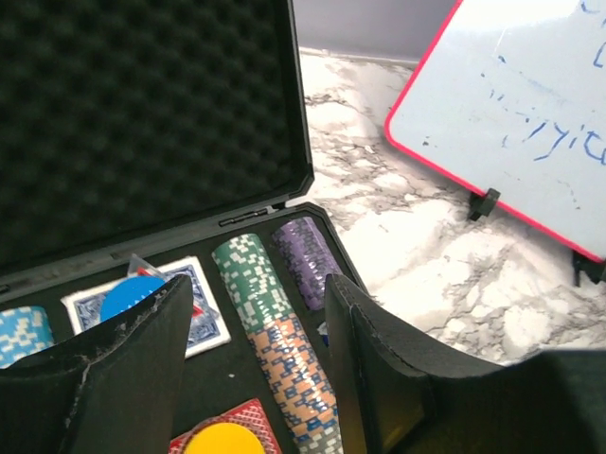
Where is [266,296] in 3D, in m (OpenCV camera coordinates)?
(-0.026, 0.049, 0.286)

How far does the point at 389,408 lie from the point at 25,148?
28.1cm

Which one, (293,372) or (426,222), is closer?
(293,372)

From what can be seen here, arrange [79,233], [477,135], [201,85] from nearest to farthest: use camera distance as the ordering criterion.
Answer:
[79,233] → [201,85] → [477,135]

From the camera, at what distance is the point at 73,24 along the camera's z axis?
0.26 meters

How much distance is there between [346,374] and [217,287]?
200 millimetres

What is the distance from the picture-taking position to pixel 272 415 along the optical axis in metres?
0.27

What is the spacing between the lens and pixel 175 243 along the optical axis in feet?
0.97

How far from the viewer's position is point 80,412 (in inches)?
2.35

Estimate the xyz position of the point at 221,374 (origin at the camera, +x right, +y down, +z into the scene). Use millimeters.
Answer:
(-55, 98, 269)

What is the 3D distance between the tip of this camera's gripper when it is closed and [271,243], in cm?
17.9

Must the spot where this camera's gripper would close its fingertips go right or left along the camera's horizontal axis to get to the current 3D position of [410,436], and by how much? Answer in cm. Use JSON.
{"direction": "right", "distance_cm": 3.1}

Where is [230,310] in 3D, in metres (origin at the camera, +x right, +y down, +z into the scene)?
(-0.052, 0.060, 0.290)

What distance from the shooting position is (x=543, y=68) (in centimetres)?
43.5

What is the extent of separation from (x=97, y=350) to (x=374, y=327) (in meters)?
0.06

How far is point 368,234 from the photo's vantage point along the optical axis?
0.43 meters

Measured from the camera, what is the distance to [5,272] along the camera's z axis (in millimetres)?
247

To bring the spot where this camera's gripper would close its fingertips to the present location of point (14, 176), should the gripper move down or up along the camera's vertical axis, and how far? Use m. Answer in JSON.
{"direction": "up", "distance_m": 0.053}

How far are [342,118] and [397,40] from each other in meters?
0.16

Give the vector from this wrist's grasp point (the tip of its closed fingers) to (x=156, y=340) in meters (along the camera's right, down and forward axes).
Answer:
(-0.020, 0.008, -0.050)

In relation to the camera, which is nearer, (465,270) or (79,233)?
(79,233)

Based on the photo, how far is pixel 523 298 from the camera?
0.46 m

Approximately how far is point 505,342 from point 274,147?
308 mm

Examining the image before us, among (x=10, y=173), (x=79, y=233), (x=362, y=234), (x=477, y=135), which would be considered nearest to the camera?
(x=10, y=173)

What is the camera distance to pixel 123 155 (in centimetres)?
28.9

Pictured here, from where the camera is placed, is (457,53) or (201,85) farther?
(457,53)

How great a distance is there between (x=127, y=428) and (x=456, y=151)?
0.46 metres
